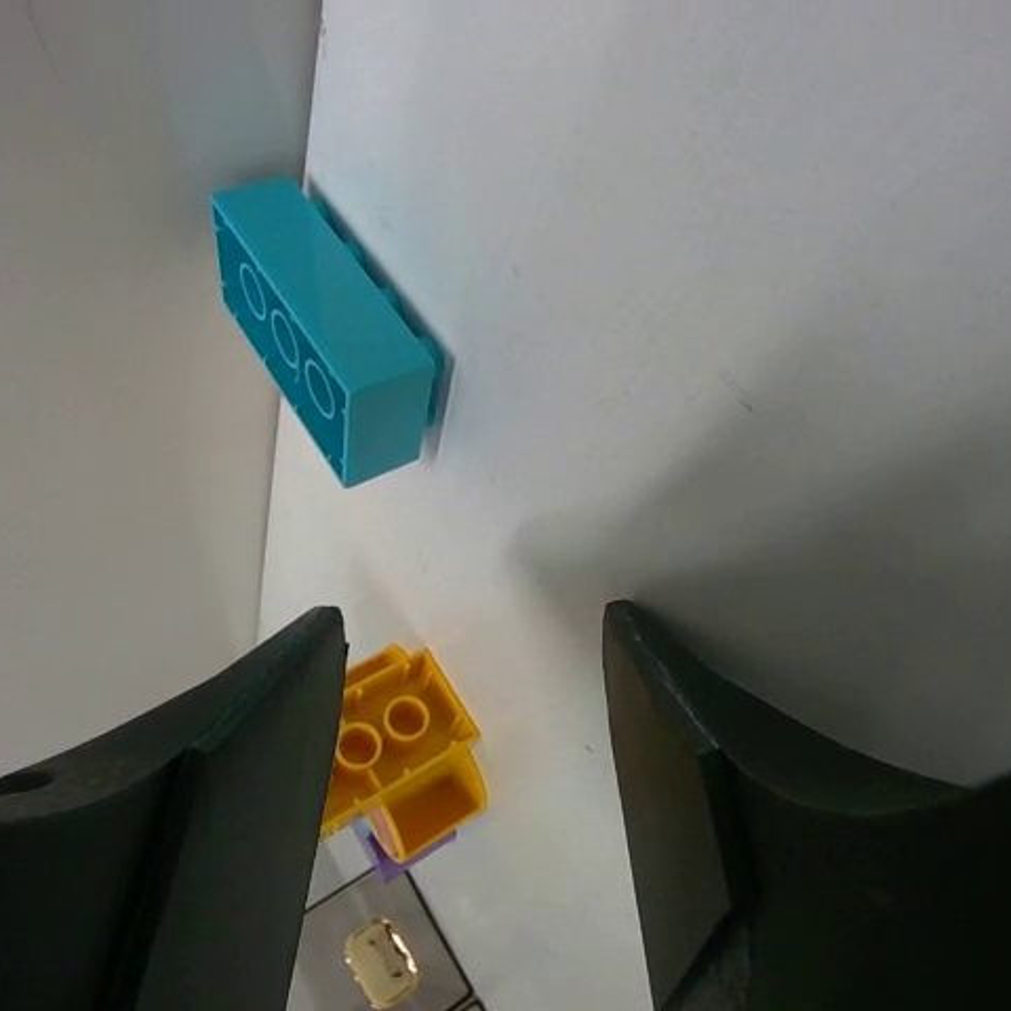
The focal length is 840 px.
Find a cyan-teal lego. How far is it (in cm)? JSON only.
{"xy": [357, 373], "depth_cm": 16.0}
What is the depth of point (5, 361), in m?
0.199
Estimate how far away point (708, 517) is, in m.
0.121
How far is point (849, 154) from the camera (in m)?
0.082
